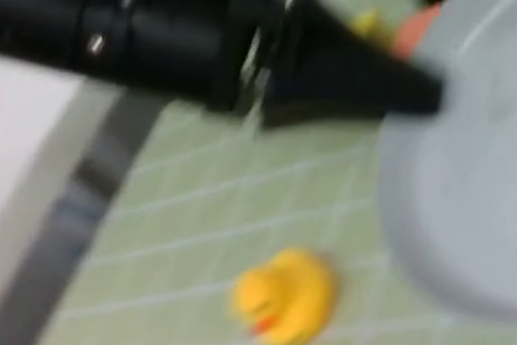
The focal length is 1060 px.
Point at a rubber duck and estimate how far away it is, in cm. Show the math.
Pixel: (285, 296)
Edge pixels: (247, 323), (333, 274)
Apparent size = sqrt((333 - 247)^2 + (323 - 274)^2) = 99 px
Actual size ≈ 4.7 cm
Distance = focal length * actual size / apparent size = 1060 * 4.7 / 99 = 50.3 cm
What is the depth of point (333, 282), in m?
0.533
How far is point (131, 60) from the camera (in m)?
0.393
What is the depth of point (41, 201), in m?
0.833
